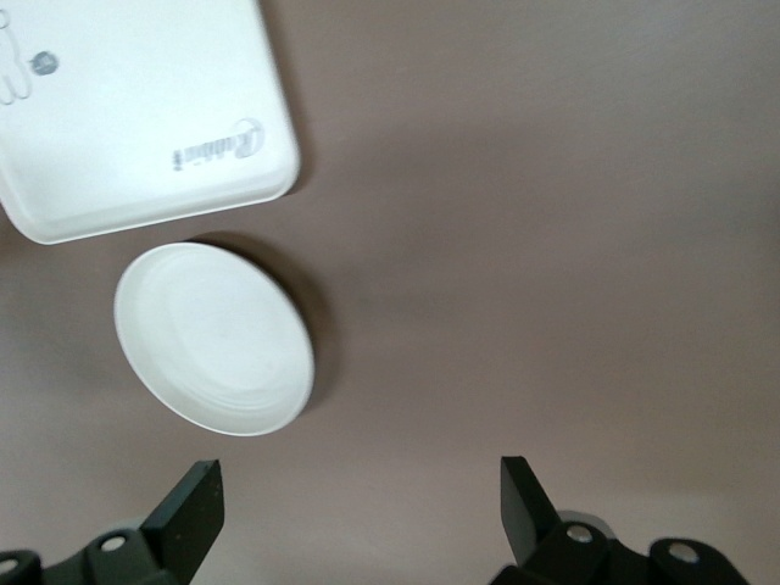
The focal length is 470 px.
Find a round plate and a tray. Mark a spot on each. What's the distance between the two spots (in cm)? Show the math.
Round plate: pixel (213, 338), depth ~ 45.0 cm
Tray: pixel (133, 121), depth ~ 37.9 cm
Gap across the image ~ 18.6 cm
Depth gap = 45.0 - 37.9 = 7.1 cm
Distance = sqrt(gap across the image**2 + depth gap**2) = sqrt(18.6**2 + 7.1**2) = 19.9 cm
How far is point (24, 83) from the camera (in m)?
0.388
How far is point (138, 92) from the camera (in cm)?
36.7
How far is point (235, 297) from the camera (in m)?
0.423
